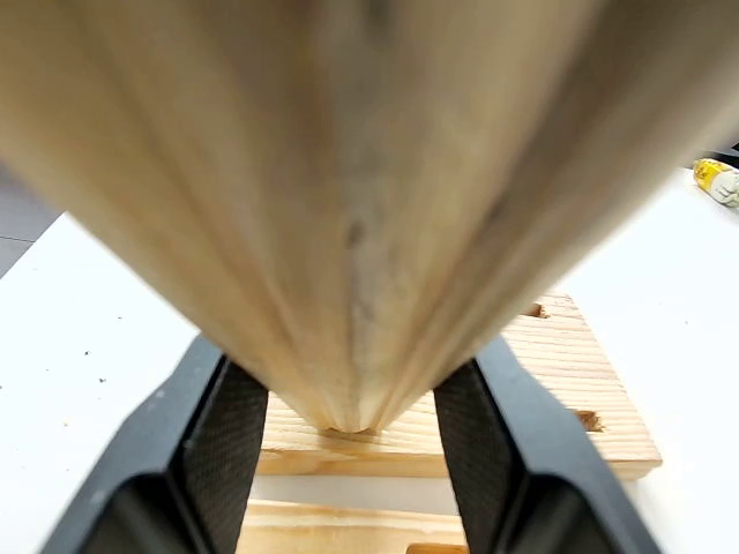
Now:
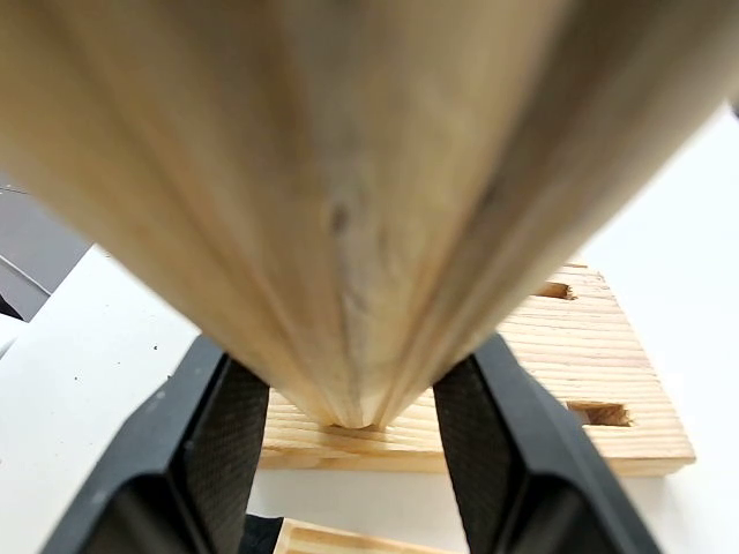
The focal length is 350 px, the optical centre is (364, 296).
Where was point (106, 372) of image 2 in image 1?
[28, 381]
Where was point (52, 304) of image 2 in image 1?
out of view
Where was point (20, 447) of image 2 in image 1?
out of view
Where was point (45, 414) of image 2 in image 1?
out of view
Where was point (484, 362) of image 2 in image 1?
on the gripper
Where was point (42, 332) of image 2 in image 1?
out of view
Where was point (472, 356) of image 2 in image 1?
on the gripper
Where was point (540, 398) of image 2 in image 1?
on the gripper
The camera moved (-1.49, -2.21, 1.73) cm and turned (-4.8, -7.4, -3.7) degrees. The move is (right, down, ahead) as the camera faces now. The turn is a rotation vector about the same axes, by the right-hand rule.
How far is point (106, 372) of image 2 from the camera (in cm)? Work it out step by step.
Match in image 1: (28, 381)
Lens distortion: small
With the camera's turn undone = (28, 381) rotated by (4.8, 7.4, 3.7) degrees = (106, 326)
Shift in y = 326 - 372 = -46 px
Pixels from centre = 326 - 296 = 30 px
Depth = (focal length × move down - pixels from centre × move ahead) / shift = (350 × (-2.21) - 30 × 1.73) / (-46) = (-773.5 - 51.9) / (-46) = -825.4 / (-46) = 17.9 cm
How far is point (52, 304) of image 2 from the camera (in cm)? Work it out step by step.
Match in image 1: out of view, so can't triangulate
Estimated depth ≈ 20.4 cm
